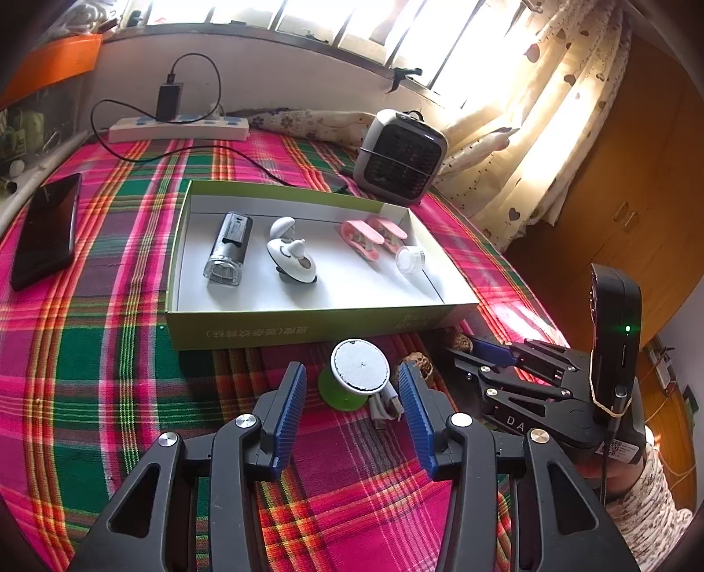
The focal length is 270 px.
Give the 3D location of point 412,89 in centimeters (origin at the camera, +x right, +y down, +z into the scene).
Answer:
(15.1, -52.2, 51.2)

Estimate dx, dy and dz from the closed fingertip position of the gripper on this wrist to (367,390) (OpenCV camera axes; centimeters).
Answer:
(0.8, 1.2, 0.4)

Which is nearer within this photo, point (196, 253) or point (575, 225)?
point (196, 253)

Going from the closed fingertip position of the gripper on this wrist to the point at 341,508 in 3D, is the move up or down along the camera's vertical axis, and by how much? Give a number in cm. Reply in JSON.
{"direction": "down", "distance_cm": 7.6}

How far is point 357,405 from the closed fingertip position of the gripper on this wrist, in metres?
0.034

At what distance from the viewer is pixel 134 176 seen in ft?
0.710

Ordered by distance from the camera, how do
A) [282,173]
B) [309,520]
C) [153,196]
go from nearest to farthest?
[309,520]
[153,196]
[282,173]

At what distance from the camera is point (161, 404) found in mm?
111

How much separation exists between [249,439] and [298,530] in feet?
0.256

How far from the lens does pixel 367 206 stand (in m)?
0.284

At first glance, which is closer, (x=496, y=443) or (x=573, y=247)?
(x=496, y=443)

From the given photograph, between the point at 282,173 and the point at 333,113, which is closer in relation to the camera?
the point at 282,173

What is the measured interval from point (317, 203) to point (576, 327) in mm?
1070

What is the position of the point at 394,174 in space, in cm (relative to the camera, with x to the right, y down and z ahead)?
(6.3, -18.2, 36.3)

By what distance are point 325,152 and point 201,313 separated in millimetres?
460

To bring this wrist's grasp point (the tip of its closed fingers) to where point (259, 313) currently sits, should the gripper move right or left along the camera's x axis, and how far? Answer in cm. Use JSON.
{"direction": "left", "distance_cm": 4.6}

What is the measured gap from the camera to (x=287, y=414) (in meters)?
0.085

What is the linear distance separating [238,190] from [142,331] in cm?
14.8

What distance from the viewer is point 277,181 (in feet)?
1.012

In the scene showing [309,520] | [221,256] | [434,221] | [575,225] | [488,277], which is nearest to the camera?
[309,520]

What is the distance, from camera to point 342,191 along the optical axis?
0.359 meters

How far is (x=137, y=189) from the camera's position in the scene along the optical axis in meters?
0.205

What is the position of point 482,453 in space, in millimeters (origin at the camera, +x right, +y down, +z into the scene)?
(37, 43, 61)

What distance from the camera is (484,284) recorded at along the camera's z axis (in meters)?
0.341

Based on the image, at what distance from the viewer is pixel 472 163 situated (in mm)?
563

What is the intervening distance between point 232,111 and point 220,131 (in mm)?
130

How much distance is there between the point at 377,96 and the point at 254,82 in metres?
0.283
